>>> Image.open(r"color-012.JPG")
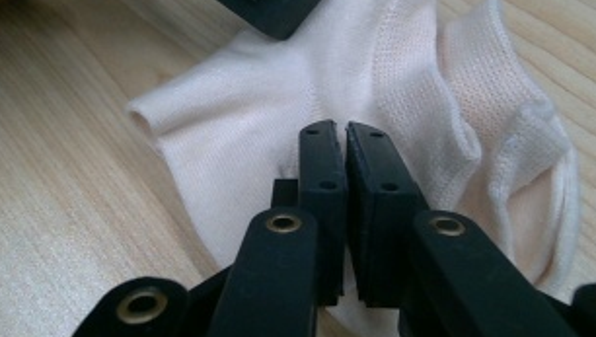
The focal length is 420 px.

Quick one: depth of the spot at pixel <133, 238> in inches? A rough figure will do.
4
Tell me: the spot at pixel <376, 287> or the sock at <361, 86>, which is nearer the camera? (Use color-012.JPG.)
spot at pixel <376, 287>
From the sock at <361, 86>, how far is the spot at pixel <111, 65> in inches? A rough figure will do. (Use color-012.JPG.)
3
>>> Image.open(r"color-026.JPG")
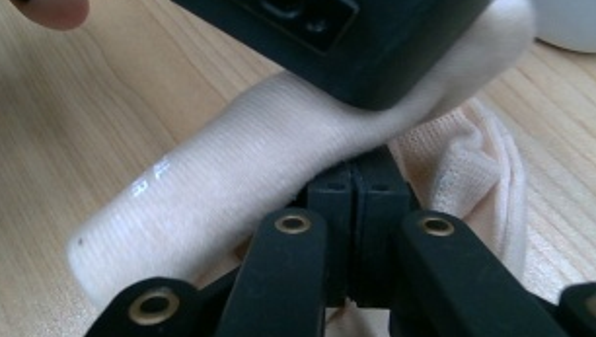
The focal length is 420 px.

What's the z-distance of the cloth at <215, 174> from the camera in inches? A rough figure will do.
3
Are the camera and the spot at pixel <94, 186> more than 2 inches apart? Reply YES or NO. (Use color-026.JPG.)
YES.
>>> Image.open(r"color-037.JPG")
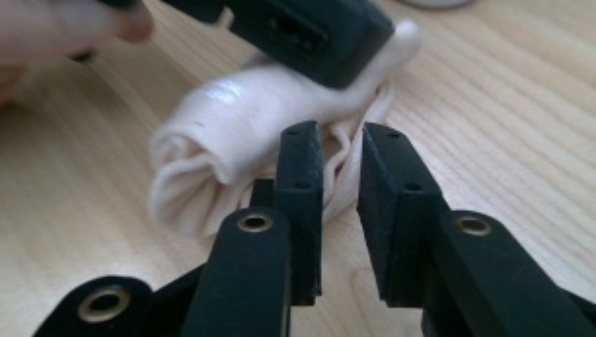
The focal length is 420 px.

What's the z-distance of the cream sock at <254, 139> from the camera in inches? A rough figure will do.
4
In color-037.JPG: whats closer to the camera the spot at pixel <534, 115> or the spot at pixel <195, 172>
spot at pixel <195, 172>
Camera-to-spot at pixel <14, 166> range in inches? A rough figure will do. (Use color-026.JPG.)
5
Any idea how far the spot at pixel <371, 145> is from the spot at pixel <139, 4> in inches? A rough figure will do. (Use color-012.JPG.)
4
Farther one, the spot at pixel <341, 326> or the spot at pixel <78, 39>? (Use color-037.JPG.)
spot at pixel <341, 326>
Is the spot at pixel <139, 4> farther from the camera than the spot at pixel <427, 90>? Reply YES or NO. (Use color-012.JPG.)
YES.
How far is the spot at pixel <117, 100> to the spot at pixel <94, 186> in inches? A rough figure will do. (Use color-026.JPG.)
1
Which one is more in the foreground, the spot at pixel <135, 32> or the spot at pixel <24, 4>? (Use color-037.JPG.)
spot at pixel <24, 4>
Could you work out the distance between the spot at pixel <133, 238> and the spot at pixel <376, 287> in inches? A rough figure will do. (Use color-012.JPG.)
3
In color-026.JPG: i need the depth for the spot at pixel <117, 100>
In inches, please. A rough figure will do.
5
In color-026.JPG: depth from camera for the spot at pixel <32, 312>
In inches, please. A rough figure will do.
4
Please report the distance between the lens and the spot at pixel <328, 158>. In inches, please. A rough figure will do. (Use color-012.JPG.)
3
